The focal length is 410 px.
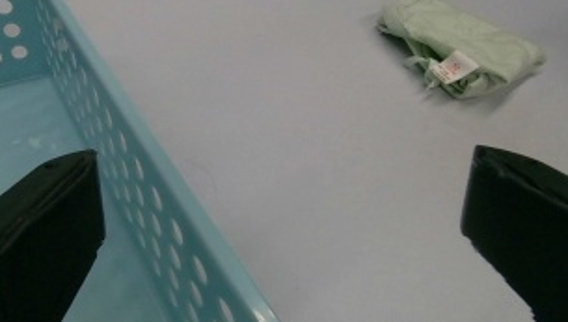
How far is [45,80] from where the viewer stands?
252 mm

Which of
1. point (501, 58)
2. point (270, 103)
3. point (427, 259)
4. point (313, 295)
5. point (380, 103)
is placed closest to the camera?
point (313, 295)

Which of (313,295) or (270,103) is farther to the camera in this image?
(270,103)

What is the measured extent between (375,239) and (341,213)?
2.2 cm

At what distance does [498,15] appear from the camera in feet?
1.423

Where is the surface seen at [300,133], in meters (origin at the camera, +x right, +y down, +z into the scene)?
(0.010, -0.019, 0.268)

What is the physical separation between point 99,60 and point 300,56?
0.652 ft

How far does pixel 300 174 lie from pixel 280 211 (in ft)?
0.101

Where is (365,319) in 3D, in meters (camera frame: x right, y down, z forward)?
(0.037, 0.073, 0.194)

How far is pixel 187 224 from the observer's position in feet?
0.388

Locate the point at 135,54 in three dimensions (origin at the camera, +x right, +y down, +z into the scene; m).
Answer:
(-0.113, -0.081, 0.293)

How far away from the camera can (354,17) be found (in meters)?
0.385

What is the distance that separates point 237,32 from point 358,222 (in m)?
0.196

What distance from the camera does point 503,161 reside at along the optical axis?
8.5cm

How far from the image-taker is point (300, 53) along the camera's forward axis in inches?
13.01

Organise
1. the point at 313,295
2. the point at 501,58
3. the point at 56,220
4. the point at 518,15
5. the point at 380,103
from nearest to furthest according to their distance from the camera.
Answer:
the point at 56,220 → the point at 313,295 → the point at 380,103 → the point at 501,58 → the point at 518,15

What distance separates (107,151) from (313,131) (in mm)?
138

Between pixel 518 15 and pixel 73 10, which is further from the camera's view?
pixel 518 15

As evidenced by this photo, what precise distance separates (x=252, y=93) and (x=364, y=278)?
0.145 metres

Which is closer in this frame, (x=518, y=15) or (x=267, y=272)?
(x=267, y=272)

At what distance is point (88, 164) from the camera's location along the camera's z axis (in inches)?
3.25

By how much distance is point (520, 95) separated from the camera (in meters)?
0.338

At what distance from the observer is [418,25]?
0.349 metres
